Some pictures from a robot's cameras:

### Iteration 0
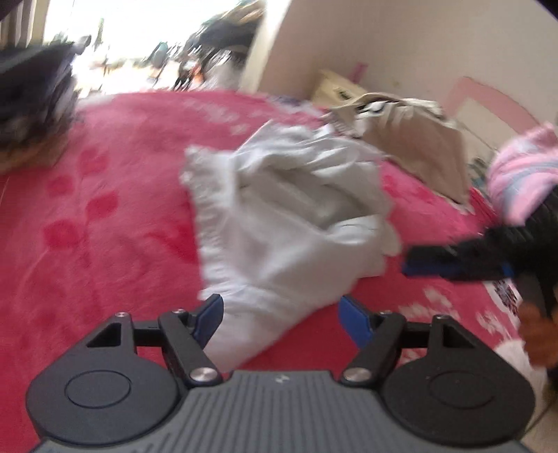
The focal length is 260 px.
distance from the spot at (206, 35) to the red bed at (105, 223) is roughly 1930 millimeters

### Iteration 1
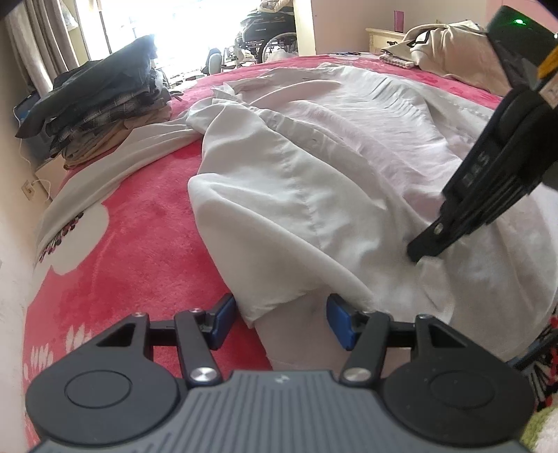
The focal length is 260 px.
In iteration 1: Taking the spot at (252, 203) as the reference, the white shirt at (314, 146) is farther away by 59 millimeters.
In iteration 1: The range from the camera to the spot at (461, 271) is 149 millimeters.
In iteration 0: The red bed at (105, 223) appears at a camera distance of 229 millimeters.
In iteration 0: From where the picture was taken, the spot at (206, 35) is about 1422 millimeters away.
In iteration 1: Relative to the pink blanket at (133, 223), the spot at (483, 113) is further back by 73 millimeters.
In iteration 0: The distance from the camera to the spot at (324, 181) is 331 millimeters.
